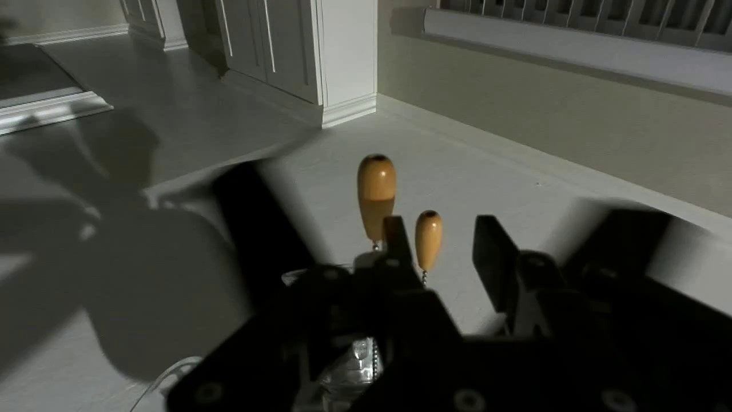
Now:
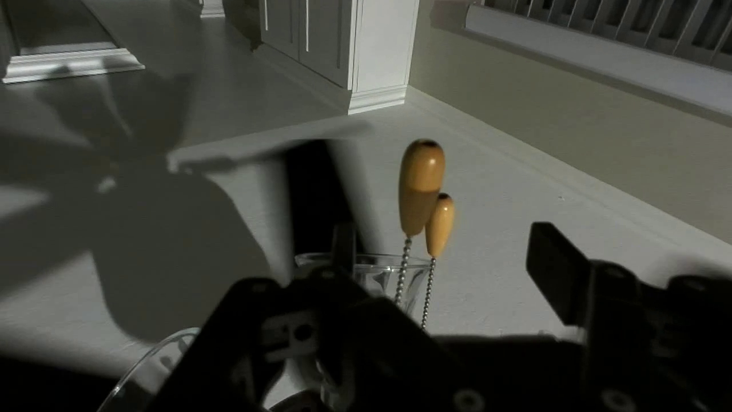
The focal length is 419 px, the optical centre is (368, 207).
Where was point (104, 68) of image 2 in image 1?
[72, 114]
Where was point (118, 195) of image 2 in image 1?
[100, 240]
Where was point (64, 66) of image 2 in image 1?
[31, 117]
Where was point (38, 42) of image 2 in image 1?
[2, 95]
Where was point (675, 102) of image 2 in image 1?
[631, 79]
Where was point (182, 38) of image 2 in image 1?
[147, 74]
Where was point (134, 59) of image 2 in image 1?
[101, 101]
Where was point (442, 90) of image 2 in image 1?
[410, 94]
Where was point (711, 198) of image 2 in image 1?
[679, 166]
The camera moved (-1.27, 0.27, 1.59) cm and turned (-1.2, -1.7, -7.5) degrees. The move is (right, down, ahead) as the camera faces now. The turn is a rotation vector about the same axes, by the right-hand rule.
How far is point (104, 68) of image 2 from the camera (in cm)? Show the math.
In image 1: (72, 114)
Lens distortion: small
Without the rotation = (72, 114) rotated by (1.2, 1.7, 7.5) degrees = (103, 70)
Parallax in y = 70 − 68 = 2 px, too small to triangulate
Depth by eye ≈ 191.4 cm
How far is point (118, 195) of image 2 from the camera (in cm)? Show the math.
In image 1: (100, 240)
Lens distortion: small
Without the rotation = (100, 240) rotated by (1.2, 1.7, 7.5) degrees = (116, 197)
Parallax in x = 116 − 118 = -2 px, too small to triangulate
Depth by eye ≈ 116.8 cm
